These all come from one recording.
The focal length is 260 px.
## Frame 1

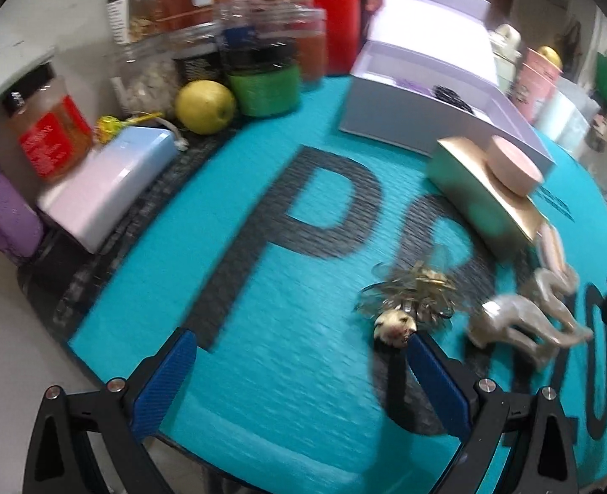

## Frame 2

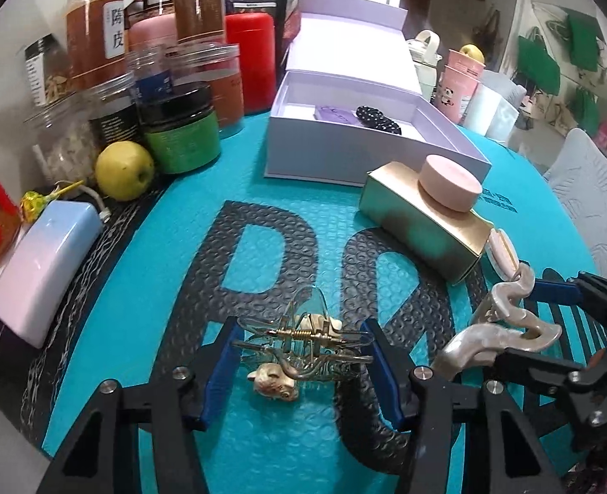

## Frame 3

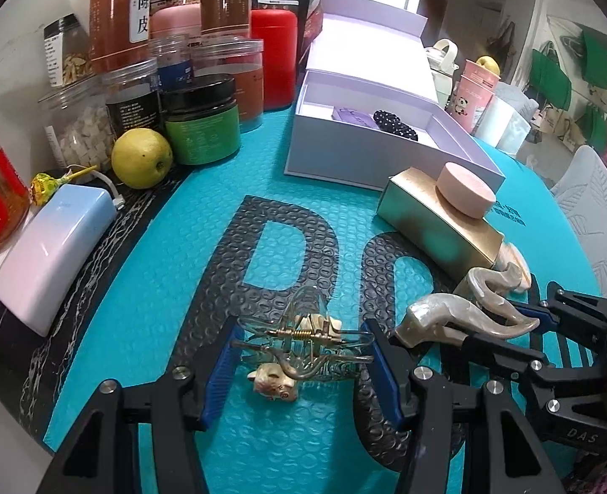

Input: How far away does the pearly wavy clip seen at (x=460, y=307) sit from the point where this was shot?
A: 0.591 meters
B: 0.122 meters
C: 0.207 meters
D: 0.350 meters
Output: B
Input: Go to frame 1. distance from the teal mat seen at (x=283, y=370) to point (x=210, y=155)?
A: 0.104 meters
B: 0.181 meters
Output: B
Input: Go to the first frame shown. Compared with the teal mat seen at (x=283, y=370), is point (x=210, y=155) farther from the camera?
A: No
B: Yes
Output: B
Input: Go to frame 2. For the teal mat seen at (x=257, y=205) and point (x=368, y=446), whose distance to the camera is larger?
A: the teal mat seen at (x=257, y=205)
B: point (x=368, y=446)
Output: A
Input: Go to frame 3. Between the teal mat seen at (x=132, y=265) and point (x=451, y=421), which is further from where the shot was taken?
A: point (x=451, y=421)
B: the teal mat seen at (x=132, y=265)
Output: B
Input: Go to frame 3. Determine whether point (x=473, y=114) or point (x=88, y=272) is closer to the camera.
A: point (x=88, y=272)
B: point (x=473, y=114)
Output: A
